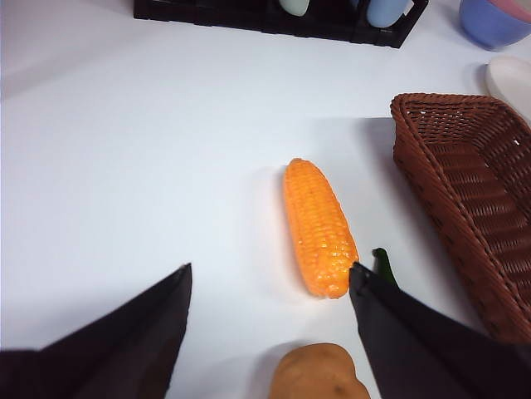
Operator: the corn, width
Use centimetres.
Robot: 5.1
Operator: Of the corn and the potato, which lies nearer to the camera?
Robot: potato
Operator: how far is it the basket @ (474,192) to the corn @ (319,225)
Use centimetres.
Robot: 23.0
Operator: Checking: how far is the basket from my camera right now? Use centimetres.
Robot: 43.0
